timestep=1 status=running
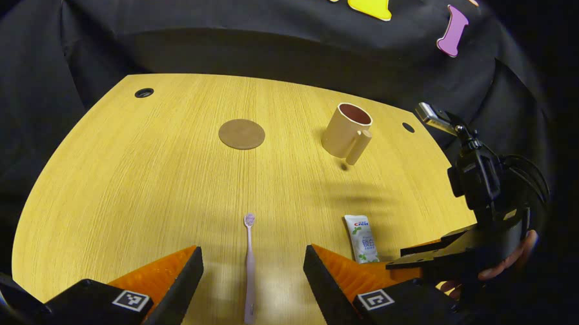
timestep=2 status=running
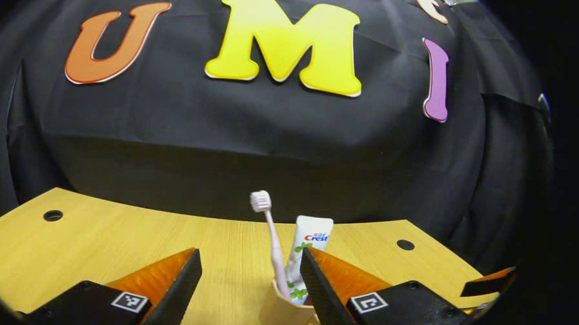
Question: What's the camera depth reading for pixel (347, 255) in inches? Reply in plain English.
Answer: That's 14.5 inches.

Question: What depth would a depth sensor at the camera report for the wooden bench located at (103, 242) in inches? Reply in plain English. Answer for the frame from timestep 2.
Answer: Around 9.3 inches.

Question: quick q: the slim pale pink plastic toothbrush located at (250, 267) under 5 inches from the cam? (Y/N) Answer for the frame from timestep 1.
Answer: N.

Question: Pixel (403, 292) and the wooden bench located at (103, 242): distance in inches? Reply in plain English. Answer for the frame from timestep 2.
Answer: Around 17.3 inches, point to point.

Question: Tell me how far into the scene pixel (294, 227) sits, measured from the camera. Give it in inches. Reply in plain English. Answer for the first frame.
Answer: I'd say 11.1 inches.

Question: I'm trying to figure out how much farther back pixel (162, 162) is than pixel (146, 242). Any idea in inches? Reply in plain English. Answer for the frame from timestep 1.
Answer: About 3.7 inches further away.

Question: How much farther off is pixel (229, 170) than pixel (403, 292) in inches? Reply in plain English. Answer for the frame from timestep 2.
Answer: My estimate is 14.3 inches.

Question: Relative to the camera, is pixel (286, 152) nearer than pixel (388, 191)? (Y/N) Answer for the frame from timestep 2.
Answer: Y.

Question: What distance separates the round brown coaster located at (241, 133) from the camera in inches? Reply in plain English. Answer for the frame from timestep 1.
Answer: I'd estimate 15.4 inches.

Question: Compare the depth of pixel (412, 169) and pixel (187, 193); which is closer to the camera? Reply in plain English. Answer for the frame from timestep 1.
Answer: Pixel (187, 193) is nearer.

